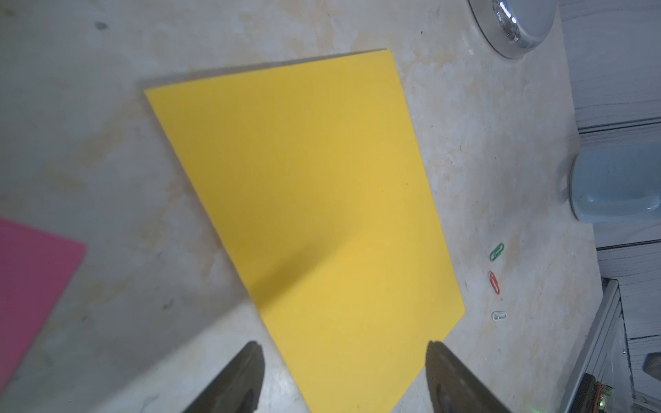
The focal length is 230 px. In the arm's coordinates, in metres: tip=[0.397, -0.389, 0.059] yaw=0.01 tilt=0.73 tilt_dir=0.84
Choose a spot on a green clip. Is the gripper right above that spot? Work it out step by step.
Green clip: at (496, 251)
Where the gripper would land: (303, 319)
Gap right in the picture ≈ 0.205 m
Gap up in the picture ≈ 0.025 m
Picture right, in the arm's axes = (cos(yaw), sin(yaw)) = (cos(0.01), sin(0.01)) = (1.000, 0.010)
Picture up, in the arm's axes = (-sin(yaw), cos(yaw)) = (-0.010, 1.000)
Move = gap right × picture right + gap up × picture up = 0.205 × (1.000, 0.010) + 0.025 × (-0.010, 1.000) = (0.205, 0.027) m
New position = tip + move = (0.397, -0.389) + (0.205, 0.027) = (0.602, -0.362) m
Length of the move = √(0.205² + 0.027²) = 0.207 m
Lined up (within 0.02 m)? 0.207 ≥ 0.02, so no
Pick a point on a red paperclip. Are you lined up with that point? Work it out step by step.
Red paperclip: at (492, 276)
Where the gripper would land: (303, 319)
Gap right in the picture ≈ 0.196 m
Gap up in the picture ≈ 0.004 m
Picture right, in the arm's axes = (cos(yaw), sin(yaw)) = (cos(0.01), sin(0.01)) = (1.000, 0.010)
Picture up, in the arm's axes = (-sin(yaw), cos(yaw)) = (-0.010, 1.000)
Move = gap right × picture right + gap up × picture up = 0.196 × (1.000, 0.010) + 0.004 × (-0.010, 1.000) = (0.196, 0.006) m
New position = tip + move = (0.397, -0.389) + (0.196, 0.006) = (0.593, -0.383) m
Length of the move = √(0.196² + 0.006²) = 0.196 m
Lined up (within 0.02 m)? 0.196 ≥ 0.02, so no
